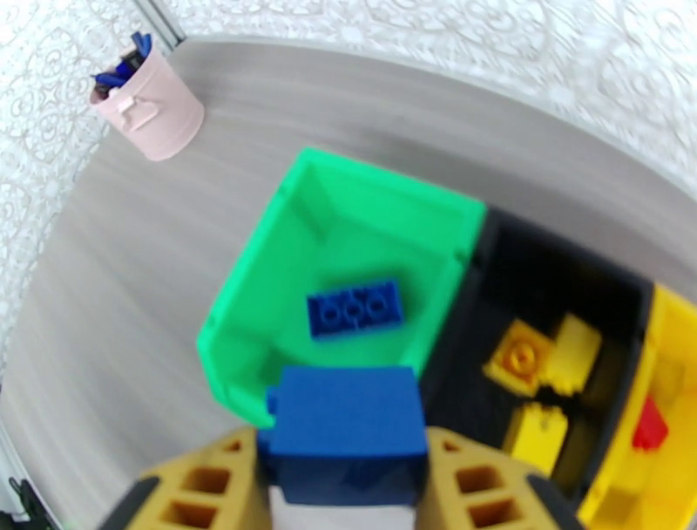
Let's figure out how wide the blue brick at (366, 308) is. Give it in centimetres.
3.0 centimetres

